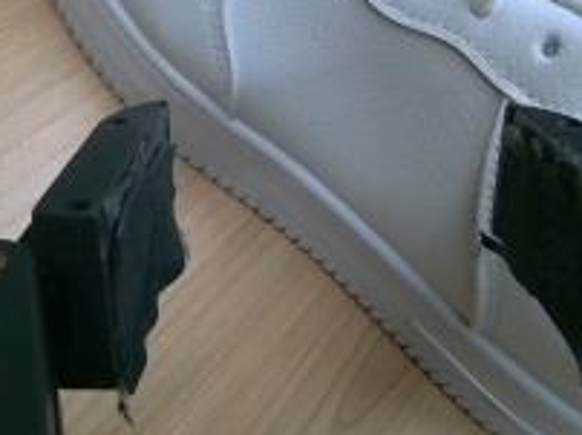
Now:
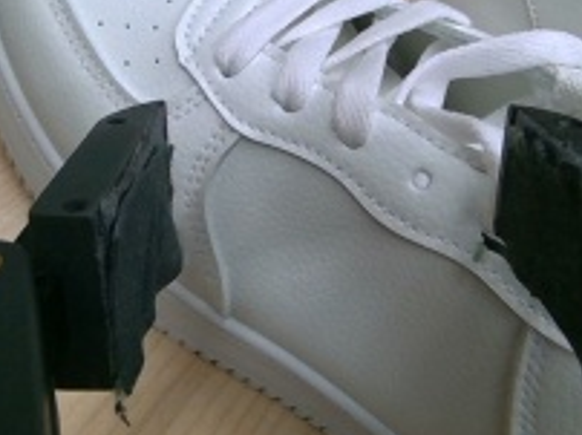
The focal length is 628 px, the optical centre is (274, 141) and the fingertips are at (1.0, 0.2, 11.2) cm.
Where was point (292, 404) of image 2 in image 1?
[287, 225]
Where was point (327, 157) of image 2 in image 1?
out of view
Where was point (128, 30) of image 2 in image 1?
out of view
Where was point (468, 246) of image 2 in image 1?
[456, 28]
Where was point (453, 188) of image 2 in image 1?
out of view
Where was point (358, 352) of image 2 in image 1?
[351, 148]
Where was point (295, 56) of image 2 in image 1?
out of view
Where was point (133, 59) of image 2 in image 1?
out of view
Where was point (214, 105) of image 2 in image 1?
out of view
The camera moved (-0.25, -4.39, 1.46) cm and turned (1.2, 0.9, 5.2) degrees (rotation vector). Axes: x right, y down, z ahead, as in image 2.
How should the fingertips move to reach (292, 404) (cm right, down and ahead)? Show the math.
In image 1: (287, 225)
Lens distortion: small
Corrected for the turn = (287, 225) rotated by (-1.2, -0.9, -5.2) degrees = (285, 237)
Disparity in y = 237 − 404 = -167 px
Pixels from centre = 237 − 141 = 96 px
Depth = (focal length × move down − pixels from centre × move ahead) / disparity = (628 × (-4.39) − 96 × 1.46) / (-167) = (-2756.92 − 140.16) / (-167) = -2897.08 / (-167) = 17.3 cm
Right of the camera = (x − centre x) × depth / focal length = (292 − 274) × 17.3 / 628 = 0.5 cm
Down from the camera = (y − centre y) × depth / focal length = (404 − 141) × 17.3 / 628 = 7.2 cm
From the fingertips = (right, down, depth) − fingertips = (0.5, 7.2, 17.3) − (1.0, 0.2, 11.2) = (-0.5, 7.0, 6.1) cm
Between the fingers? no
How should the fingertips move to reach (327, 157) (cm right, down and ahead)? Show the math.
In image 1: out of view, so can't triangulate
Depth ≈ 13.0 cm
Right of the camera = (x − centre x) × depth / focal length = (327 − 274) × 13.0 / 628 = 1.1 cm
Down from the camera = (y − centre y) × depth / focal length = (157 − 141) × 13.0 / 628 = 0.3 cm
From the fingertips = (right, down, depth) − fingertips = (1.1, 0.3, 13.0) − (1.0, 0.2, 11.2) = (0.1, 0.1, 1.8) cm
Between the fingers? no
